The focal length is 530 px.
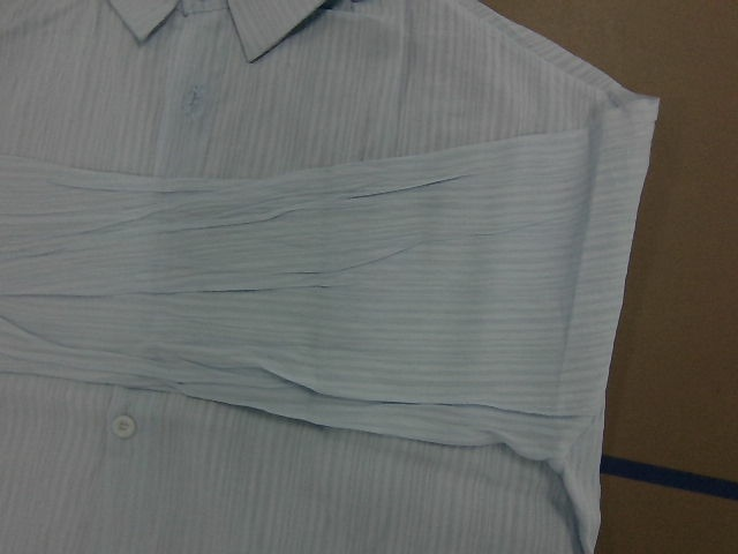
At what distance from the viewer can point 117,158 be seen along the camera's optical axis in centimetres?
30.9

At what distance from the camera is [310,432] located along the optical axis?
11.45 inches

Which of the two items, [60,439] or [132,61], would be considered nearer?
[60,439]

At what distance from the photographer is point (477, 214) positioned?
0.305 metres

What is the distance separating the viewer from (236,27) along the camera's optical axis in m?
0.315

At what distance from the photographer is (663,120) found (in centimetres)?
31.2

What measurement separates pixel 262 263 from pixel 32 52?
0.617 ft

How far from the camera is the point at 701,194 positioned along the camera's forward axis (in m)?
0.307

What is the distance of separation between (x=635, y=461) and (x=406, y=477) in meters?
0.127

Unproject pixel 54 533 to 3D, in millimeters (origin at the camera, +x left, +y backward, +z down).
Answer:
(170, -285, 139)

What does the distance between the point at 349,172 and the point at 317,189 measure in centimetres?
2.1

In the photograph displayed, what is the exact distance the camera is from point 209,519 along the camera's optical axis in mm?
286

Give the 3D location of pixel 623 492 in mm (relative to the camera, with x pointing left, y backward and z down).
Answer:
(-138, -291, 119)

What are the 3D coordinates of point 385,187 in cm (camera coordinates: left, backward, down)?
(-0.9, -30.5, -5.0)

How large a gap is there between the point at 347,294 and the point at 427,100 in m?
0.123

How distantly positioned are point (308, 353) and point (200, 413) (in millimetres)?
67

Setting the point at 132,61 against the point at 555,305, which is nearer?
the point at 555,305

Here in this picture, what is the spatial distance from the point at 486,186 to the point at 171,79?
0.195 meters

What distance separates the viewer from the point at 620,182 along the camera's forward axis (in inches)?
11.30

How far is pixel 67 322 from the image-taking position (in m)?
0.297
